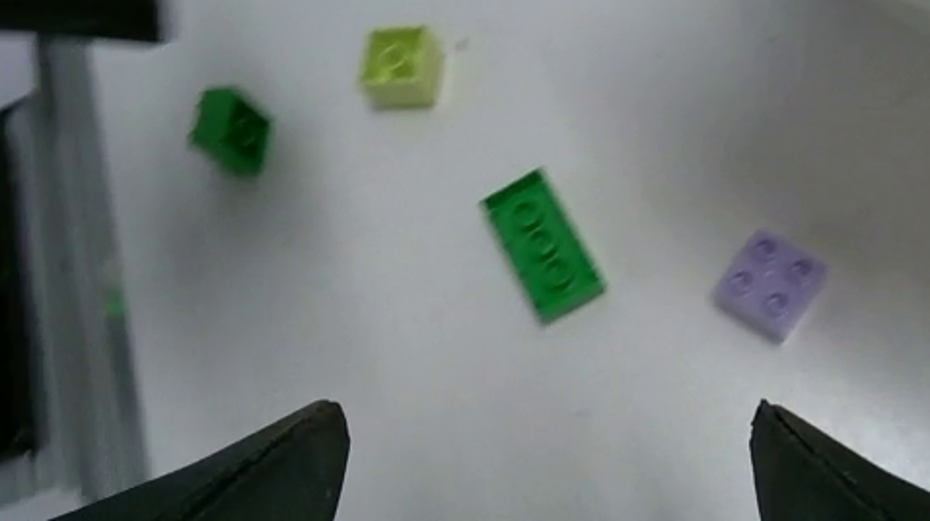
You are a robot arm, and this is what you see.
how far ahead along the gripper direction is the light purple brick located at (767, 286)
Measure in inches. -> Approximately 4.7 inches
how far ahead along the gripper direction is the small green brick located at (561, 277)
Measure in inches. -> Approximately 5.8 inches
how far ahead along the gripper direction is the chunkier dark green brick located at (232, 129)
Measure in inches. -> Approximately 9.1 inches
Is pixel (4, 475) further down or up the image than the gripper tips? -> Down
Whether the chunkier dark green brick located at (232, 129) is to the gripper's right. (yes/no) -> No
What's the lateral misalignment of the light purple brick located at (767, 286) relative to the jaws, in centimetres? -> Right 7.8 centimetres
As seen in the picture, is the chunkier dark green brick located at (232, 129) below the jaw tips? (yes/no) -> No
